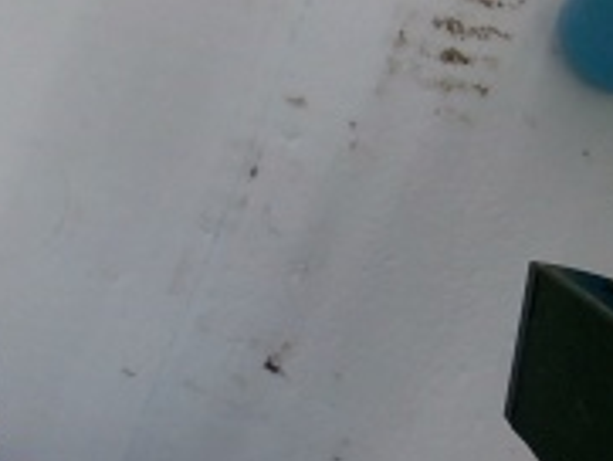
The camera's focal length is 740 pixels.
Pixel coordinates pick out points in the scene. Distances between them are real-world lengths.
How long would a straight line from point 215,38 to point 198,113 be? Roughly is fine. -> Approximately 3 cm
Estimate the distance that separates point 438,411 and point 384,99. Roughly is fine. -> Approximately 12 cm
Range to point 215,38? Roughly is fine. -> Approximately 30 cm
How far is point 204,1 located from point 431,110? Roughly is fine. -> Approximately 10 cm
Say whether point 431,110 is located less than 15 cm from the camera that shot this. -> No
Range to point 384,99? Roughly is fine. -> Approximately 30 cm
